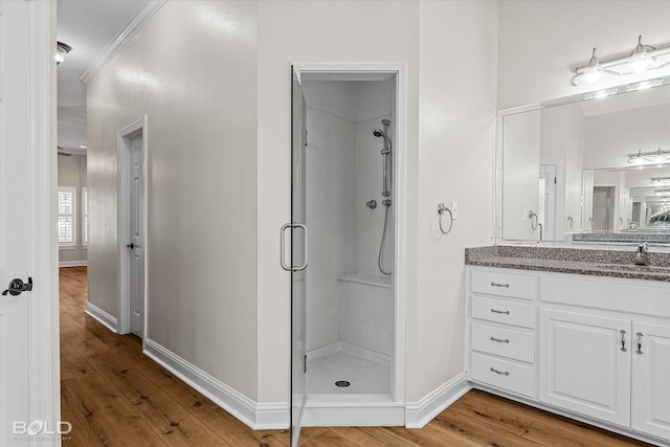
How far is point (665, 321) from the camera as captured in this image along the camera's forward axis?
206 cm

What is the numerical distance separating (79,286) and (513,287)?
7.53 metres

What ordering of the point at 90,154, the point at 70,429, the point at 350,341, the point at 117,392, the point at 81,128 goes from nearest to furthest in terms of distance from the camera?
the point at 70,429 → the point at 117,392 → the point at 350,341 → the point at 90,154 → the point at 81,128

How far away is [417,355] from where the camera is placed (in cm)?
234

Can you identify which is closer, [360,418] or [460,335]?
[360,418]

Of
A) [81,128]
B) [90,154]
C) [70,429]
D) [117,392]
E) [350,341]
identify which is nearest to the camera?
[70,429]

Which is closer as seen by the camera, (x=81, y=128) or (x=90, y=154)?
(x=90, y=154)

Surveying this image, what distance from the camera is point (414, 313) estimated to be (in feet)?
7.65

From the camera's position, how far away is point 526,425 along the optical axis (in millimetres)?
2344

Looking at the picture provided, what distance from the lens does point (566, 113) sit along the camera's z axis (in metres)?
2.82

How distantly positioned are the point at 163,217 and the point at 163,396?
1409mm

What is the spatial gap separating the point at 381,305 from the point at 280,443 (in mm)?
1445

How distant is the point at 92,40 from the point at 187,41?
5.97ft

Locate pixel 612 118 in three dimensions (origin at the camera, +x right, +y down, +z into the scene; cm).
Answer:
(190, -72, 267)

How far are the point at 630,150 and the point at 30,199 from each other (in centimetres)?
340

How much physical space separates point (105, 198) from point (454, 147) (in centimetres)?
403

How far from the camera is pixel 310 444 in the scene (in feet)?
6.98

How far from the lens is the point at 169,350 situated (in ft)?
10.5

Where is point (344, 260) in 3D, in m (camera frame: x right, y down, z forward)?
(0.09, 0.35, 3.70)

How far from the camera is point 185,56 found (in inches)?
118

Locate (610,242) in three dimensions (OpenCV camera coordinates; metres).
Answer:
(1.87, 0.13, 2.65)

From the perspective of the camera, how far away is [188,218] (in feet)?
9.74

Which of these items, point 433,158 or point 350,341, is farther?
point 350,341
